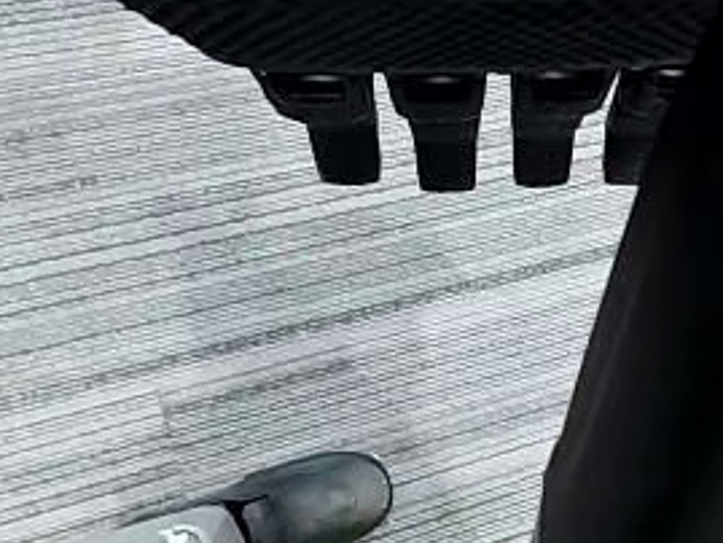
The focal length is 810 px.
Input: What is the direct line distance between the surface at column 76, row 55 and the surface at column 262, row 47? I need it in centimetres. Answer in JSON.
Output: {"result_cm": 59.2}
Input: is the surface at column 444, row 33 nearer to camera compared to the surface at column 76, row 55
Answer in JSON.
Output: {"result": true}
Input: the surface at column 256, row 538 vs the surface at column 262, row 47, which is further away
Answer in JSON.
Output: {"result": "surface at column 256, row 538"}
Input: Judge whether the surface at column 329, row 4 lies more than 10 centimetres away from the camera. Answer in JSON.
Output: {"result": false}
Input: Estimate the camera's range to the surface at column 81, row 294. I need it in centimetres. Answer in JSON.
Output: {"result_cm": 60.7}
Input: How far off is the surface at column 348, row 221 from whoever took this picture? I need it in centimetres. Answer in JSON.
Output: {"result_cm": 62.1}
